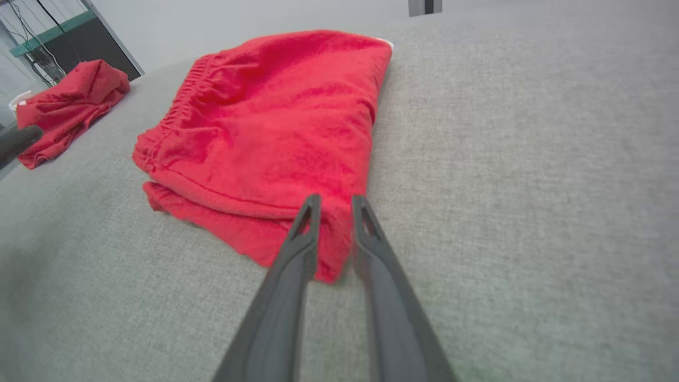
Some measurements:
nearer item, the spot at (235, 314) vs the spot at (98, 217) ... spot at (235, 314)
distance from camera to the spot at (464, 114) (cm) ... 16
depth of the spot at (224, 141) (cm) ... 15
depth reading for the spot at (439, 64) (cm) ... 20
